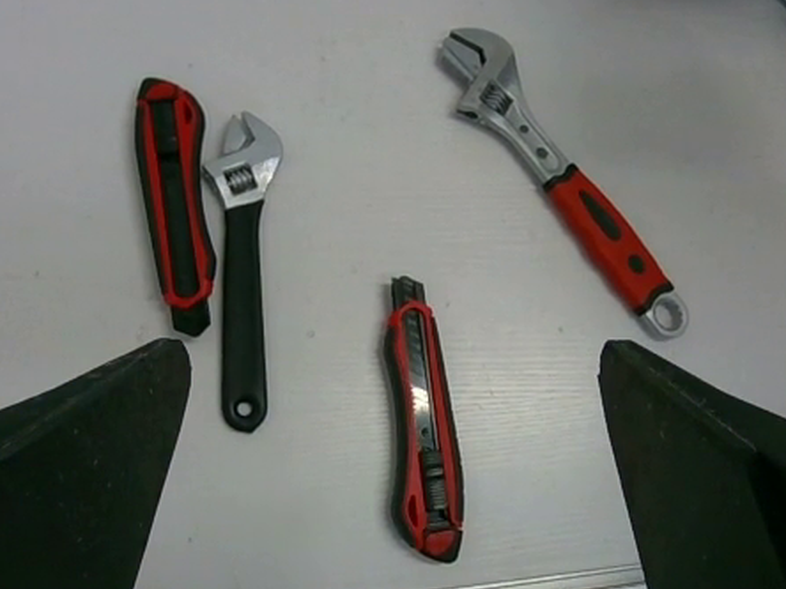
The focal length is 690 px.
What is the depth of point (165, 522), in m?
0.356
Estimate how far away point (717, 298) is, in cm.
46.9
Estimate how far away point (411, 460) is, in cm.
37.7
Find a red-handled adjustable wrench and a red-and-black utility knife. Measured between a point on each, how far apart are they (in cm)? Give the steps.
Red-handled adjustable wrench: at (493, 101), depth ~ 46.0 cm
Red-and-black utility knife: at (429, 473), depth ~ 37.7 cm
Gap in the image plane ~ 22.8 cm
Depth gap = 46.0 - 37.7 = 8.3 cm
Total distance = sqrt(gap in the image plane**2 + depth gap**2) = sqrt(22.8**2 + 8.3**2) = 24.3 cm
